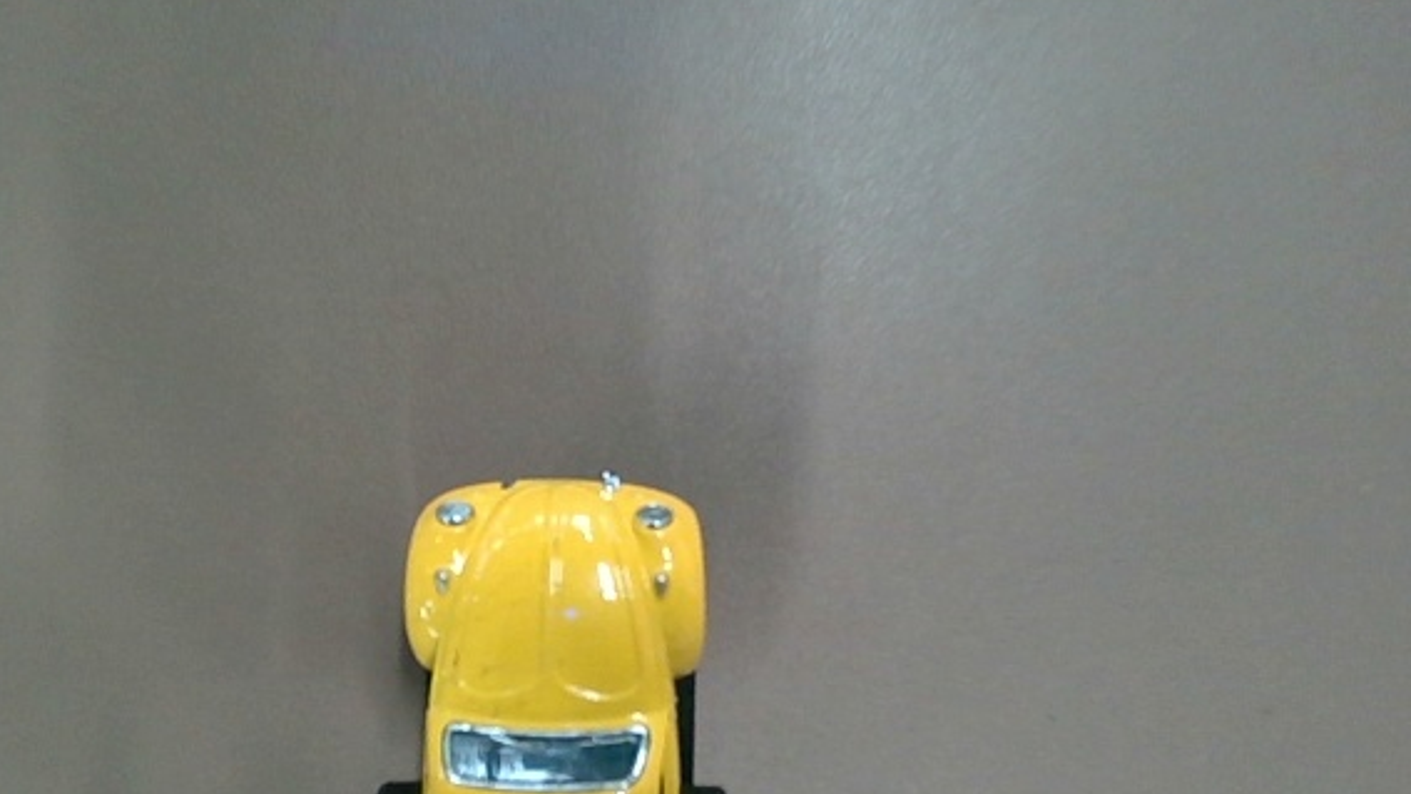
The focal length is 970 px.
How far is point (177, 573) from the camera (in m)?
0.177
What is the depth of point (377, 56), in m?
0.173
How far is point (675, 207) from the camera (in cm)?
17.4
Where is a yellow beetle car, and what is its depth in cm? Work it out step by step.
Pixel: (551, 591)
Edges: (424, 777), (680, 777)
Size in pixels = 680 - 424 = 256 px
True size ≈ 3.6 cm
Depth = focal length * true size / size in pixels = 970 * 3.6 / 256 = 13.6 cm
